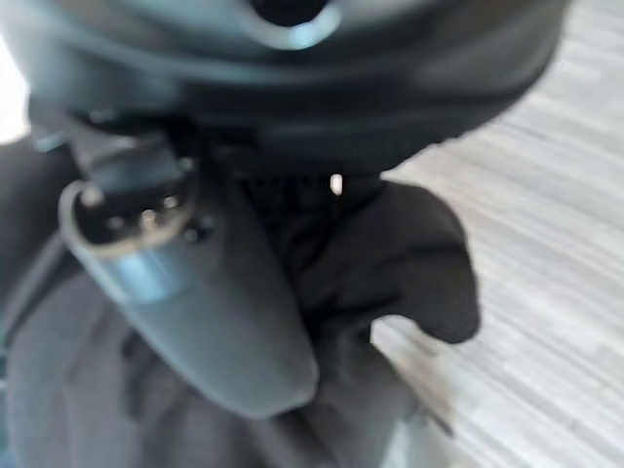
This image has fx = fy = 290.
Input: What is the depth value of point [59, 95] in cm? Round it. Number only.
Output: 5
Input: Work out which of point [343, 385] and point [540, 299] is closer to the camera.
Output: point [343, 385]
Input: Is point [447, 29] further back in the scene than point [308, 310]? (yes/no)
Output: No.
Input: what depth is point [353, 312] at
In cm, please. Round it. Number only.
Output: 14
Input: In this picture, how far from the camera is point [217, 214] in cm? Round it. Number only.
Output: 6
